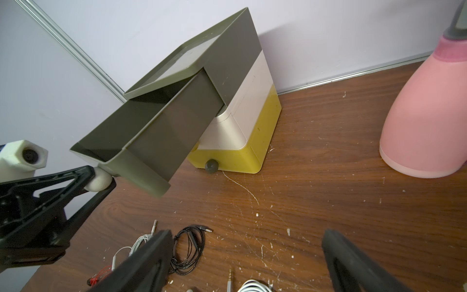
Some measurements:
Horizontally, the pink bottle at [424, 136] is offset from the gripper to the right.
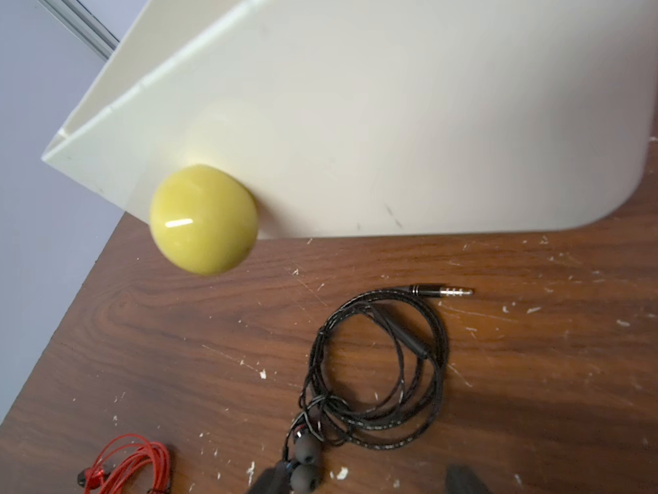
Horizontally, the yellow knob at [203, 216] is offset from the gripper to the left.
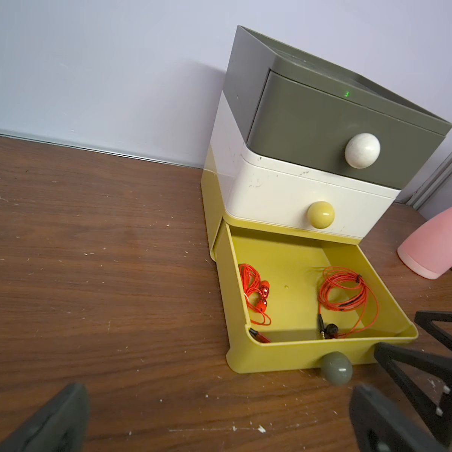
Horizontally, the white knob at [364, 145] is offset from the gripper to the right.
